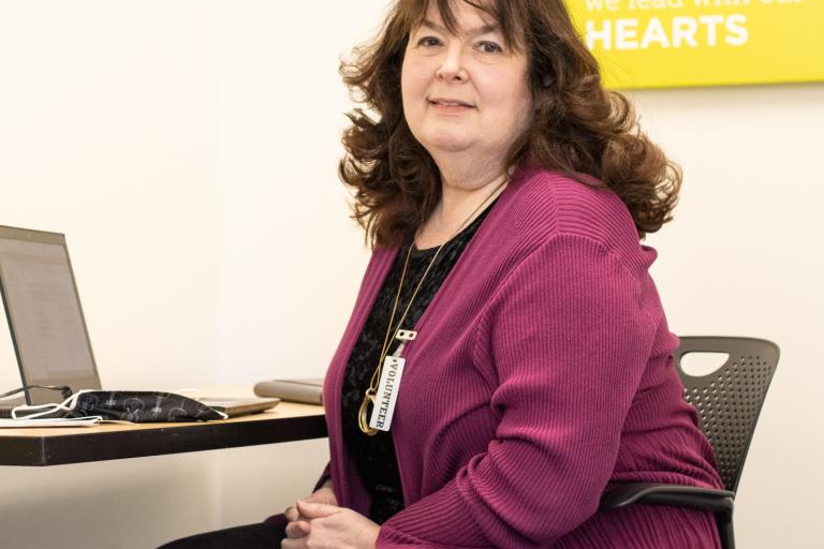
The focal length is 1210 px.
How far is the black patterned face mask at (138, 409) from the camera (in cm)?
171.0
